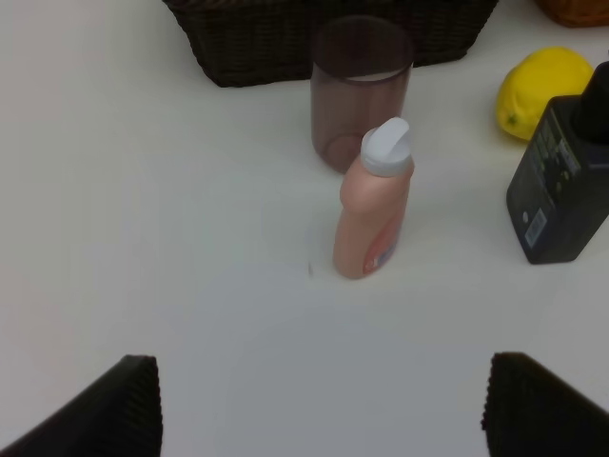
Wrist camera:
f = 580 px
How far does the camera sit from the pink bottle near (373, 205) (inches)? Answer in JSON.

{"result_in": 11.9}

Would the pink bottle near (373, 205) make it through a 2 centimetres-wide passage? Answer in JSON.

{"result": false}

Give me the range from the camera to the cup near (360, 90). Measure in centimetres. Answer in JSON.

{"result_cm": 33.7}

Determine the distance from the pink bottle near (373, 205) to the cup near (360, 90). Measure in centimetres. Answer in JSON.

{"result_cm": 7.5}

